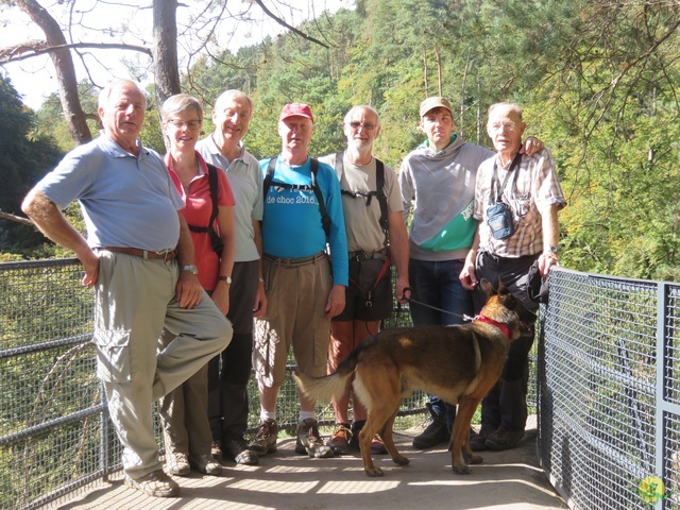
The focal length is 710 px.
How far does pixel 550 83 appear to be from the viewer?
32.5 feet

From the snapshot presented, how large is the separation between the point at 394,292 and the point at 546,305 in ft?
5.50

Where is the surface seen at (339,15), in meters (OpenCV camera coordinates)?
(-0.01, -4.36, 12.86)

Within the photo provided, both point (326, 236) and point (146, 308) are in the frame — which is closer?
point (146, 308)

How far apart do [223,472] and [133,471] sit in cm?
83

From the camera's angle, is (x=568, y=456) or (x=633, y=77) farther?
(x=633, y=77)

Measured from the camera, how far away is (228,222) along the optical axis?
181 inches

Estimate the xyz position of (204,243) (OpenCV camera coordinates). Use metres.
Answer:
(-0.88, -0.07, 4.59)

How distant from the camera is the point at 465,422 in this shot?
16.2 ft

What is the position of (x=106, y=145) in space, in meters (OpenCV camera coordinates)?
(-1.29, -0.61, 3.90)

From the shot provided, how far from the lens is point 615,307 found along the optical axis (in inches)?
143

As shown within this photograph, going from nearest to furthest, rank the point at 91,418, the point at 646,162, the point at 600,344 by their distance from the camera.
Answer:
the point at 600,344
the point at 91,418
the point at 646,162

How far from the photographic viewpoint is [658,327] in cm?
317

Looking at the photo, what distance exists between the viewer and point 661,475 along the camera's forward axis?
10.3 feet

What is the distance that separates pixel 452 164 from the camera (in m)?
5.60

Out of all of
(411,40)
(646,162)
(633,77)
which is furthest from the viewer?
(411,40)

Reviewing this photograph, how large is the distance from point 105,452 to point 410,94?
43.9m

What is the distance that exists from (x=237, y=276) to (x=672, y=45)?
9317mm

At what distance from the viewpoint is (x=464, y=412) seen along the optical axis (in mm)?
4941

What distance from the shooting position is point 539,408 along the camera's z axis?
534 cm

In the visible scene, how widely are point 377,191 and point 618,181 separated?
17938mm

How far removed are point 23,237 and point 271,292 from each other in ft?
116

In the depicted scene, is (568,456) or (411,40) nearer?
(568,456)
